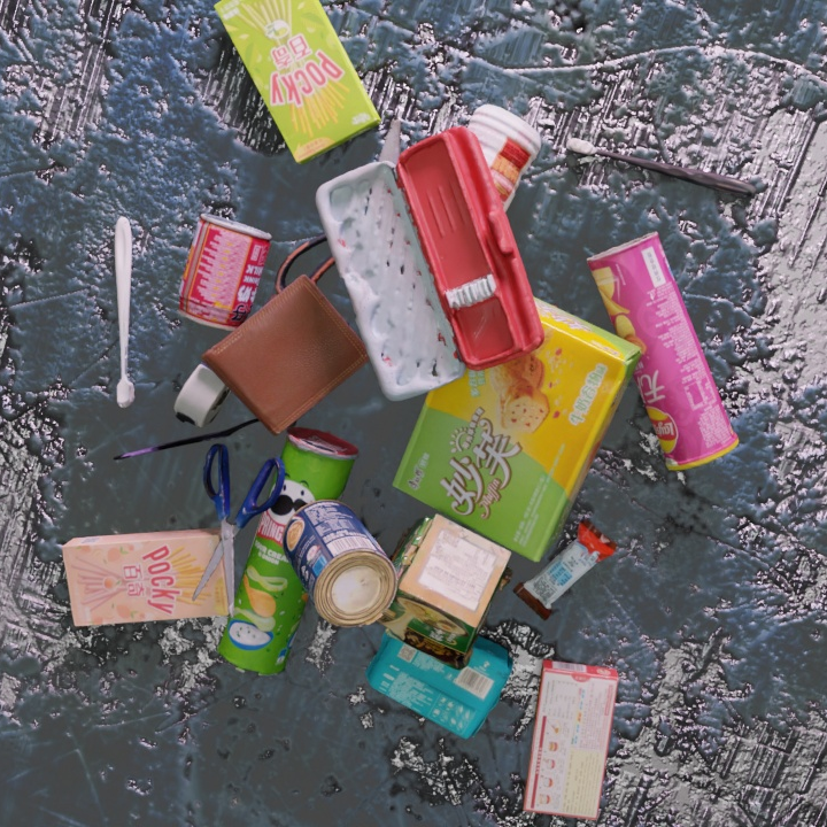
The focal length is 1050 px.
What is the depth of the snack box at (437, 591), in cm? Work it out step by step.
Edge pixels: (465, 527), (414, 647)
Physical span parallel to the image plane ≈ 12.0 cm
Apparent span = √((465 − 414)² + (647 − 527)²) = 130 px
Distance = focal length × physical span ÷ apparent span = 1050 × 12.0 ÷ 130 = 96.9 cm
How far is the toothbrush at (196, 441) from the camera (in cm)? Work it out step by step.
Edge pixels: (115, 461), (258, 422)
Physical span parallel to the image plane ≈ 14.3 cm
Apparent span = √((258 − 115)² + (461 − 422)²) = 148 px
Distance = focal length × physical span ÷ apparent span = 1050 × 14.3 ÷ 148 = 101.5 cm
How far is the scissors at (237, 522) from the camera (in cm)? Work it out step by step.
Edge pixels: (267, 460), (231, 615)
Physical span parallel to the image plane ≈ 15.0 cm
Apparent span = √((267 − 231)² + (615 − 460)²) = 159 px
Distance = focal length × physical span ÷ apparent span = 1050 × 15.0 ÷ 159 = 99.1 cm
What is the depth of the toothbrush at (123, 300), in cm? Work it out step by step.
Edge pixels: (123, 216), (125, 407)
Physical span parallel to the image plane ≈ 18.2 cm
Apparent span = √((125 − 123)² + (407 − 216)²) = 191 px
Distance = focal length × physical span ÷ apparent span = 1050 × 18.2 ÷ 191 = 100.1 cm
